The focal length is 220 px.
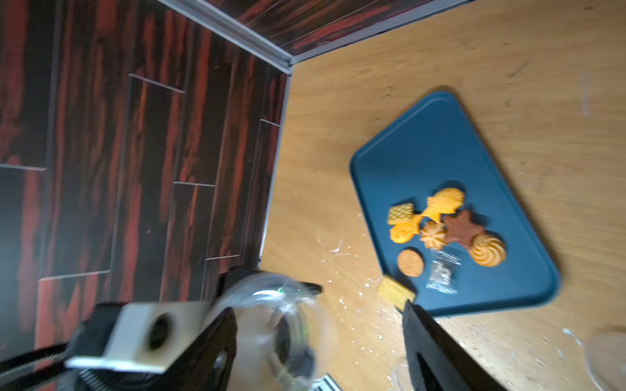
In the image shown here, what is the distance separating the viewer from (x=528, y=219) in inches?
10.76

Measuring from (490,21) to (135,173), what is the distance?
0.775 m

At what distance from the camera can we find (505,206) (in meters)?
0.289

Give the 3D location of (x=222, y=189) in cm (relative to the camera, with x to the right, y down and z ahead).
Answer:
(-30.4, -1.4, 70.3)

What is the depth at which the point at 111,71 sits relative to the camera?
49.5cm

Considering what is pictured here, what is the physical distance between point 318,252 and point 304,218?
9.7cm

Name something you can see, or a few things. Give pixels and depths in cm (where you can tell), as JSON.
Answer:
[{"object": "cookies", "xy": [433, 235], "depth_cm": 33.9}, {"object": "jar", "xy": [277, 325]}]

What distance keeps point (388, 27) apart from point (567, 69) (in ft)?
0.982

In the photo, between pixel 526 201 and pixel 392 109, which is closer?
pixel 526 201

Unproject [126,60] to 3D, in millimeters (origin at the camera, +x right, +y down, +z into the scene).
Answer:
(-442, -288, 508)

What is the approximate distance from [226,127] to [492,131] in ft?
2.143

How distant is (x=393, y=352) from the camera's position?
1.273ft

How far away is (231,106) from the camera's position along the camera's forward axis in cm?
67.6

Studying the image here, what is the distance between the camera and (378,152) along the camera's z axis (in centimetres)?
43.5

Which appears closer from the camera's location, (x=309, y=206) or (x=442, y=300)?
(x=442, y=300)

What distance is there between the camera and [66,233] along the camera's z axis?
0.496 metres

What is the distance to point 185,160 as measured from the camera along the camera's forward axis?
0.622 meters

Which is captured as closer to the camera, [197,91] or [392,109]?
[392,109]
